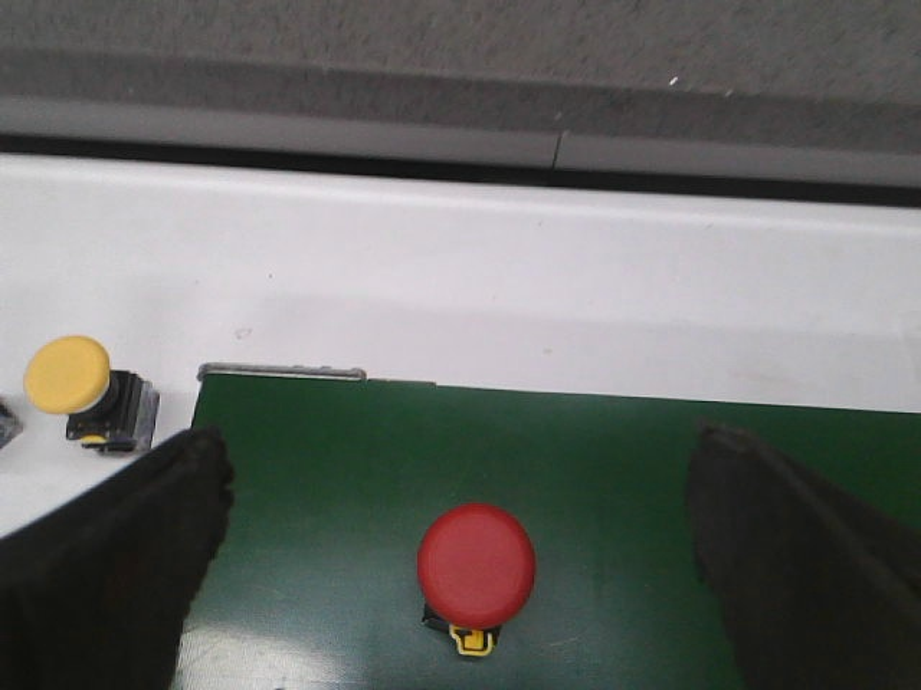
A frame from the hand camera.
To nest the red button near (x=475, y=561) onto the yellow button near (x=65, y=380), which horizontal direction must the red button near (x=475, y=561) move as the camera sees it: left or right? Left.
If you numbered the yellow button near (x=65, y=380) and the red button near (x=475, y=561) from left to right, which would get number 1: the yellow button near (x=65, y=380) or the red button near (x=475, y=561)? The yellow button.
